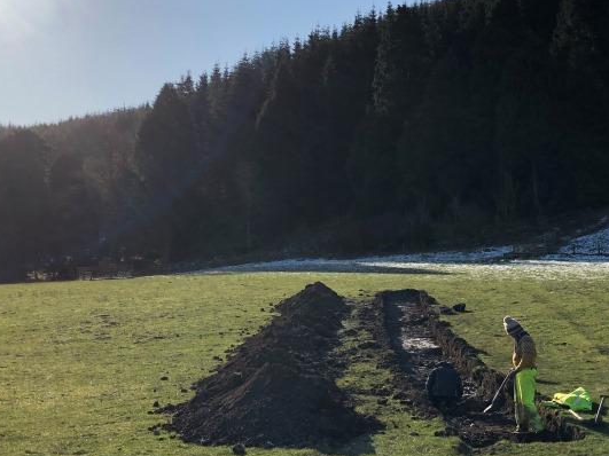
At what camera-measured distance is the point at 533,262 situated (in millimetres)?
58377

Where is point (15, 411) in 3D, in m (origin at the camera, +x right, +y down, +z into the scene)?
(-7.43, 4.75, 21.93)

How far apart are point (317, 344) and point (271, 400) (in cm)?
979

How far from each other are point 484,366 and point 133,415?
9.83 meters

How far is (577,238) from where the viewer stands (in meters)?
66.7

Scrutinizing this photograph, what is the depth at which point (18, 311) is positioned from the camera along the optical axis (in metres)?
46.5

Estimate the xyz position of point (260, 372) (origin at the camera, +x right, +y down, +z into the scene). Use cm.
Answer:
(-104, 349, 2032)

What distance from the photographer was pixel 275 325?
31.1m

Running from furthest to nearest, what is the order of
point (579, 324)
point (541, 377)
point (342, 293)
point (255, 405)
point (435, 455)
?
point (342, 293)
point (579, 324)
point (541, 377)
point (255, 405)
point (435, 455)

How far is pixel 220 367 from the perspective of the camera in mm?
25330

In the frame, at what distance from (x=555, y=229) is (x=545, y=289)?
32.2 m

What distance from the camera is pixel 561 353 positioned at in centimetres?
2611

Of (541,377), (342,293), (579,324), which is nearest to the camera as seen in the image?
(541,377)

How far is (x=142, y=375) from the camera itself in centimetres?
2624

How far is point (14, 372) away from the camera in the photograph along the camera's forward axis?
28135 millimetres

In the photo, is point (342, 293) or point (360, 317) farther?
point (342, 293)

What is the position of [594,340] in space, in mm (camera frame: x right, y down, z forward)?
(9656, 3767, 28016)

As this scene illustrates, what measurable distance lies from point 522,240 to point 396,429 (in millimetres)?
56335

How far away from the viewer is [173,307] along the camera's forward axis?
42.7 m

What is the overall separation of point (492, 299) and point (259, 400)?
22.6 metres

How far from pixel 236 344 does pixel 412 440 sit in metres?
14.2

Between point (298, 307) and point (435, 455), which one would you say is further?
point (298, 307)

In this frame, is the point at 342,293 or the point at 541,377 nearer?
the point at 541,377
